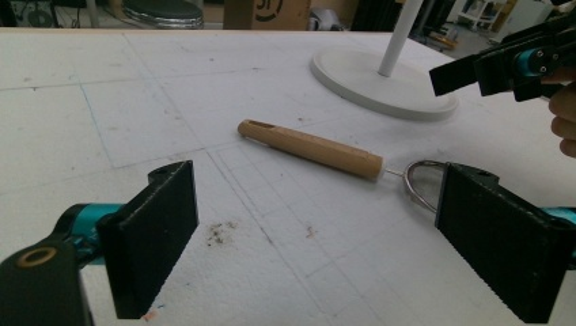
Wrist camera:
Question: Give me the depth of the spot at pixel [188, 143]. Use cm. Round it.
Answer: I'd say 24cm.

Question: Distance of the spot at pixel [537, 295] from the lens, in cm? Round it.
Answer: Maybe 6cm.

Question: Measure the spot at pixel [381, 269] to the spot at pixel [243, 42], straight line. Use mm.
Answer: 381mm

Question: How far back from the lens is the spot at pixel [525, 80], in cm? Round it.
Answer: Approximately 19cm.

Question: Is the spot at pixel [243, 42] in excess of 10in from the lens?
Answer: Yes.

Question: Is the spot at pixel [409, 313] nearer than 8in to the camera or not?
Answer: Yes.

